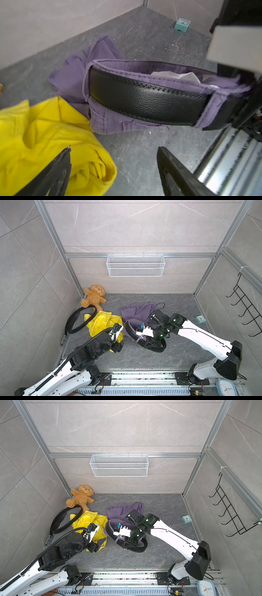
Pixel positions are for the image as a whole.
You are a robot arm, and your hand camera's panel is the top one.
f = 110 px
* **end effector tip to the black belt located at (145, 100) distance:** 2.1 inches
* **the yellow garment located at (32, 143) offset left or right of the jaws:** left: 7.7 inches
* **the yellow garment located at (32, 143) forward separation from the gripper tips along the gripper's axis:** 4.9 inches
